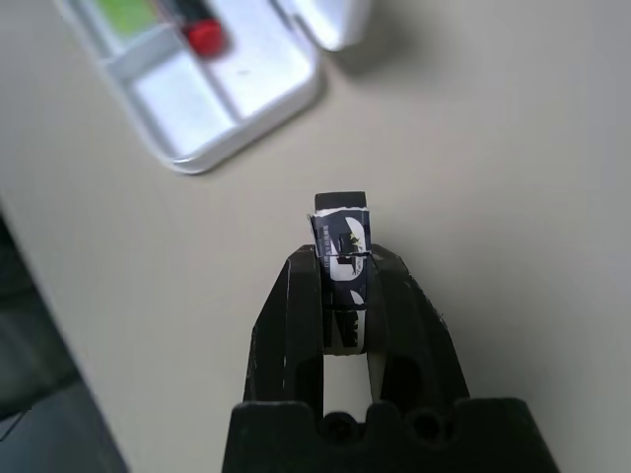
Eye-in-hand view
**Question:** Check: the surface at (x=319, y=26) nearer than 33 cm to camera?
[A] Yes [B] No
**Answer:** A

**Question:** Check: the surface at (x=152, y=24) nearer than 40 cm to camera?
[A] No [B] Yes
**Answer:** B

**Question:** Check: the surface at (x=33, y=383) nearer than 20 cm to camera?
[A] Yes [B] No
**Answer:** B

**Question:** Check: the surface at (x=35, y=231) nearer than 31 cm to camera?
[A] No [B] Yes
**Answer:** B

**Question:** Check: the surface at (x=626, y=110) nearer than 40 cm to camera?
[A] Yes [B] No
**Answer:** A

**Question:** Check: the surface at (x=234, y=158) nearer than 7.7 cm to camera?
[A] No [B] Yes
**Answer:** A

